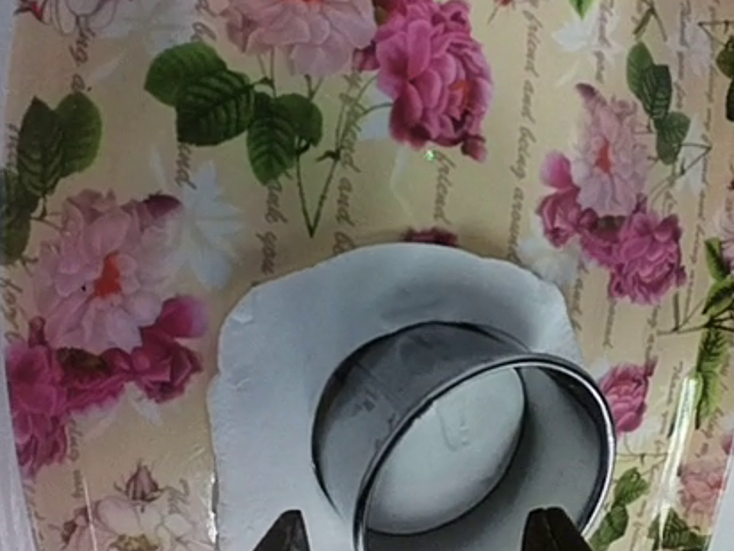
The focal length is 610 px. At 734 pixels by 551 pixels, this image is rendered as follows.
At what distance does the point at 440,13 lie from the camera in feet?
0.41

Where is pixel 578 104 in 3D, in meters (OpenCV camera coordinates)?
(0.054, -0.043, 0.144)

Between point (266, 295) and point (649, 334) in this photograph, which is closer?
point (266, 295)

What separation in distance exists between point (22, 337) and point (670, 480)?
20.4cm

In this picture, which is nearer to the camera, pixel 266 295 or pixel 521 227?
pixel 266 295

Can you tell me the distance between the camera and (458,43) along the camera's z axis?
129 millimetres

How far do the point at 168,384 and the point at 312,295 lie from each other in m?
0.04

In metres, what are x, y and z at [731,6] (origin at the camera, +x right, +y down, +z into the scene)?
(0.121, -0.089, 0.163)

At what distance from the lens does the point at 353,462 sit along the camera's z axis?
0.12 metres

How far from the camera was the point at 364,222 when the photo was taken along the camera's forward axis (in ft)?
0.42

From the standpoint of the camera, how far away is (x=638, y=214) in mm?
158

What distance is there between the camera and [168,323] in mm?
119

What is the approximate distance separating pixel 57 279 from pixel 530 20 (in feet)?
0.40

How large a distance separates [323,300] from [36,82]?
0.07m

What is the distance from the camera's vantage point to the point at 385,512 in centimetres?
13.9

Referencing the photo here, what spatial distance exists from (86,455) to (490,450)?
0.10 metres

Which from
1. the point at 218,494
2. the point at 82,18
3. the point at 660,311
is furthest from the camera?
the point at 660,311

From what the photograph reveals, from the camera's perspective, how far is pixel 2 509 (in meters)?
0.12

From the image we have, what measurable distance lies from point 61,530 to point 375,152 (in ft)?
0.35

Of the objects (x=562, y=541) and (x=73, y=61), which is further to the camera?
(x=73, y=61)

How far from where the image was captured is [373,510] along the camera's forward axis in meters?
0.14

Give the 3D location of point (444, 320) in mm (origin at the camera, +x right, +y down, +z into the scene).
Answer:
(17, 10, 134)

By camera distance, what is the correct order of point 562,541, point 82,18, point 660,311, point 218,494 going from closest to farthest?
point 562,541 < point 82,18 < point 218,494 < point 660,311
